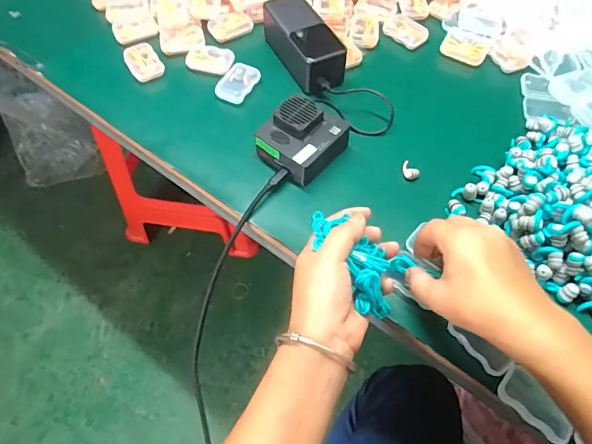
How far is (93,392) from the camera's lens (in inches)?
41.26

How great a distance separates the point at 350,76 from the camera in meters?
0.547

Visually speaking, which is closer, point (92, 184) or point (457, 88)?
point (457, 88)

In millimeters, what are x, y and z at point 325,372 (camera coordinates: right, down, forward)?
(21, 105, 304)

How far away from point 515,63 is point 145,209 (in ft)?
2.975

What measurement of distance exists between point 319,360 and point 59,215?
1.212 m

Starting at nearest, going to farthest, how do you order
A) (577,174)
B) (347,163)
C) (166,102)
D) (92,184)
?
(577,174) < (347,163) < (166,102) < (92,184)

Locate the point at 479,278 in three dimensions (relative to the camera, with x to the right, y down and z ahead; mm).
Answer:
(128, 39, 302)

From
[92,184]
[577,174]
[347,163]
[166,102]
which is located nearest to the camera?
[577,174]

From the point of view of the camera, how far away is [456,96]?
53.1 cm

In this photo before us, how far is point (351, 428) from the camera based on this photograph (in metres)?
0.567

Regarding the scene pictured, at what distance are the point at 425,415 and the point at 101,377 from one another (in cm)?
83.1

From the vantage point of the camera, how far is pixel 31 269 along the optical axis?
3.969ft

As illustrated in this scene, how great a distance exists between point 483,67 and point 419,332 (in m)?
0.366

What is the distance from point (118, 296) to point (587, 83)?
1106 millimetres

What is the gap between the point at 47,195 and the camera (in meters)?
1.319

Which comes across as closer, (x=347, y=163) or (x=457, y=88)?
(x=347, y=163)

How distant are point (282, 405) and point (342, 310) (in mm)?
76

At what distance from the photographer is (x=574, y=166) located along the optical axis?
414 millimetres

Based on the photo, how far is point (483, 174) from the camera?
0.449m

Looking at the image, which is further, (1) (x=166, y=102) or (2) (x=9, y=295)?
(2) (x=9, y=295)

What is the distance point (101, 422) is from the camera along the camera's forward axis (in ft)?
3.325

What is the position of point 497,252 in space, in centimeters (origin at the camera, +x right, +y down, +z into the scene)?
(14.3, 2.2, 30.9)
